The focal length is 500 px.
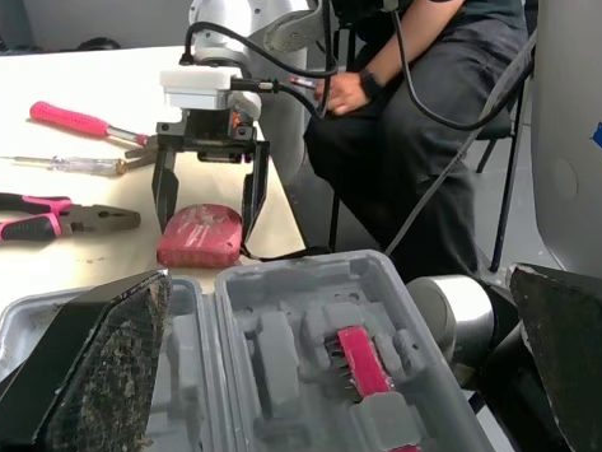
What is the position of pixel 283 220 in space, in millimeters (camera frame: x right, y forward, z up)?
(-14, 395, 3)

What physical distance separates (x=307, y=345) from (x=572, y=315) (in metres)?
0.216

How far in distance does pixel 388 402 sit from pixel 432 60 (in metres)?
0.794

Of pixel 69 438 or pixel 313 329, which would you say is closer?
pixel 69 438

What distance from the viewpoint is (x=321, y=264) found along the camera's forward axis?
33.2 cm

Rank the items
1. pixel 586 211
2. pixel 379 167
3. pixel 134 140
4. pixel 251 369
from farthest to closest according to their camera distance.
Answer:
1. pixel 379 167
2. pixel 134 140
3. pixel 251 369
4. pixel 586 211

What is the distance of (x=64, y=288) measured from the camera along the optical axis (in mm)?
326

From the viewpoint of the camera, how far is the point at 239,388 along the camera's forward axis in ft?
0.846

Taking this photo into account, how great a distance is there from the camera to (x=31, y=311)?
0.299 meters

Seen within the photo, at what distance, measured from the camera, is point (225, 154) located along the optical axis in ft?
1.206

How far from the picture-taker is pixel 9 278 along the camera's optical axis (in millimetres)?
331

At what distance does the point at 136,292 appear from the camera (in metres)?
0.084

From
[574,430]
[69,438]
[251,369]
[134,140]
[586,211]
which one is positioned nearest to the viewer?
[69,438]

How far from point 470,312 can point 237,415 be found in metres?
0.208

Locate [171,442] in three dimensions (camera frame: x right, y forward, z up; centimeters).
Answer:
(-6.2, 23.7, -10.3)

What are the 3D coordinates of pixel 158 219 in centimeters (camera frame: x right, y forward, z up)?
(-11.0, 39.2, 0.4)

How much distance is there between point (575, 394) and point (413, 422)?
17.4cm

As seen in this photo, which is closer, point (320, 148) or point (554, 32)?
point (554, 32)

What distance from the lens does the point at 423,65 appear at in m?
0.918

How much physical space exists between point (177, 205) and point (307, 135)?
1.872 feet

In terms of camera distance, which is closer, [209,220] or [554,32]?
[554,32]

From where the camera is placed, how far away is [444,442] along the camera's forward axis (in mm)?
244

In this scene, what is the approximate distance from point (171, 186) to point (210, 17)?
120 millimetres
